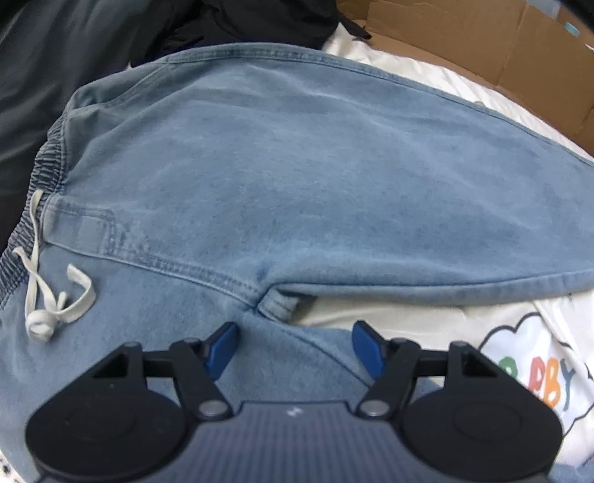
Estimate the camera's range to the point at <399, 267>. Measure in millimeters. It's 186 mm away.
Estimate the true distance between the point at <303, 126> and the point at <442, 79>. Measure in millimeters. About 289 mm apart.
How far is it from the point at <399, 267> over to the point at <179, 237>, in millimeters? They're about 162 mm apart.
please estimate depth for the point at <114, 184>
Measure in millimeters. Maybe 224 mm.
